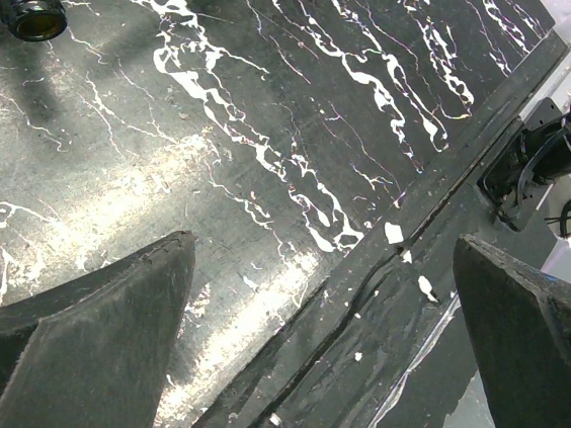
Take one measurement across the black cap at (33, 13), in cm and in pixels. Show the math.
True size ≈ 2.7 cm
Edge pixels: (6, 24), (61, 4)
Size in the image = √((61 − 6)² + (24 − 4)²) = 59 px
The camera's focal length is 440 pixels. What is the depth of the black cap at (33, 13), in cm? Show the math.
Depth = focal length × true size / size in the image = 440 × 2.7 / 59 = 20.1 cm
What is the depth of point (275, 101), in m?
0.37
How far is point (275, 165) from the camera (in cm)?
34.9
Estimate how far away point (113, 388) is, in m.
0.10
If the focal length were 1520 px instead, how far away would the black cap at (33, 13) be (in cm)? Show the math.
Depth = focal length × true size / size in the image = 1520 × 2.7 / 59 = 69.6 cm
